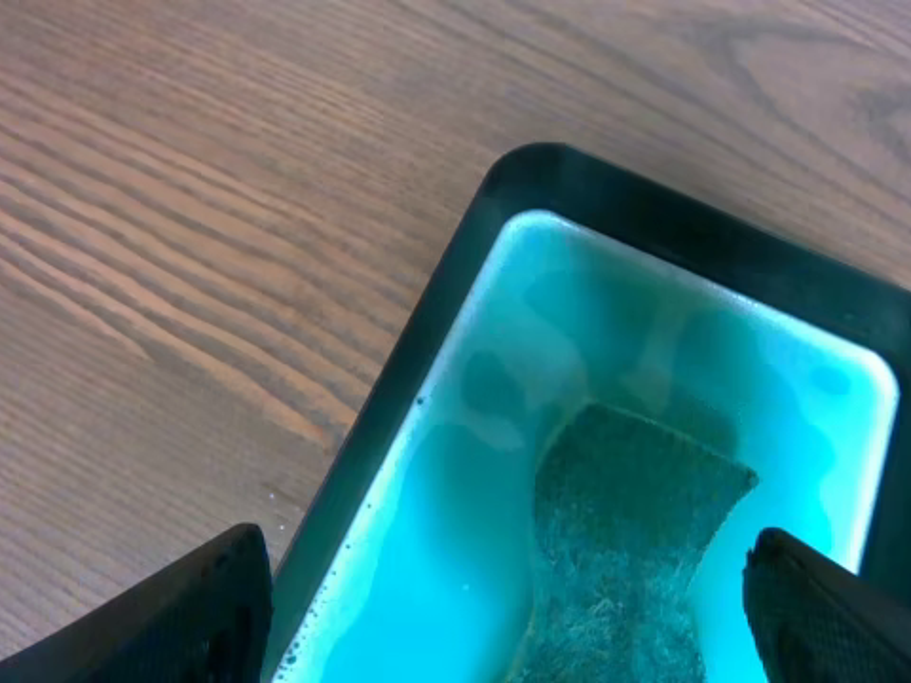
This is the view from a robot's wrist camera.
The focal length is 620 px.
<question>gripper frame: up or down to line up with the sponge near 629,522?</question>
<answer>down</answer>
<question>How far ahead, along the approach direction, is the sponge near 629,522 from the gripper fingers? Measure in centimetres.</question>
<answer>around 7.7 cm</answer>
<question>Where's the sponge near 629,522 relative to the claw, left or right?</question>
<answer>right</answer>
